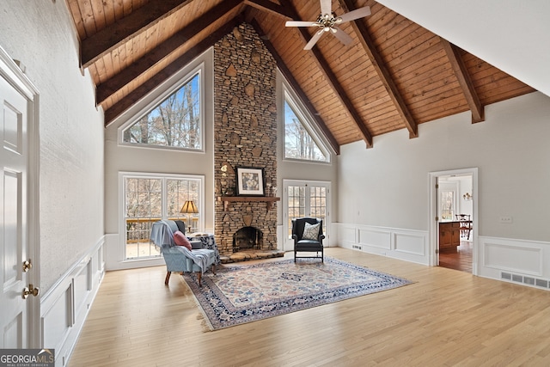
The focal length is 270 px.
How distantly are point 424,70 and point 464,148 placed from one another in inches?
69.9

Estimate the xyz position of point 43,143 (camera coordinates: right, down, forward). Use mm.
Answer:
(-1667, -291, 1955)

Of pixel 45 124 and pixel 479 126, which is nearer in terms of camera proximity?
pixel 45 124

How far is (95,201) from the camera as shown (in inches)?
173

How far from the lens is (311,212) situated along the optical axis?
8.14m

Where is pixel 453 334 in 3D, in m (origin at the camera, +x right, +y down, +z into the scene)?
(1.95, 1.65, 2.96)

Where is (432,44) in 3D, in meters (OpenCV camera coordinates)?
(2.81, -2.48, 4.84)

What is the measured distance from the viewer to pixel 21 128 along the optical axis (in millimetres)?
1633

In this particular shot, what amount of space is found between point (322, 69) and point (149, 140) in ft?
14.4

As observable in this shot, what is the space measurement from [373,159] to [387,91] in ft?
6.59

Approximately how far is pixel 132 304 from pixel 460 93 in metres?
6.75

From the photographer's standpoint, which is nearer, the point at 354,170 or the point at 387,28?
the point at 387,28

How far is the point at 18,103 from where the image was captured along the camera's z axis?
1574 millimetres

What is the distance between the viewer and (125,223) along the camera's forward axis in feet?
19.0

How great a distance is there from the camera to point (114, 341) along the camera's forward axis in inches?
113

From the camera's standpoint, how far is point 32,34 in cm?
179

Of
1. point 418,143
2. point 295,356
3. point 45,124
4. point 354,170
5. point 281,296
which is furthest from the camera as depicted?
point 354,170

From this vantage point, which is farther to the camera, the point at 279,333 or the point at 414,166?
the point at 414,166

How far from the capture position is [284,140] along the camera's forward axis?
779 cm

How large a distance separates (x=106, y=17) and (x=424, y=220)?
682 cm

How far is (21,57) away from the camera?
5.31 ft

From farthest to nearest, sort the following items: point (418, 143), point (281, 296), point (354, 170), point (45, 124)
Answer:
1. point (354, 170)
2. point (418, 143)
3. point (281, 296)
4. point (45, 124)

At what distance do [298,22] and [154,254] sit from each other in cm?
542
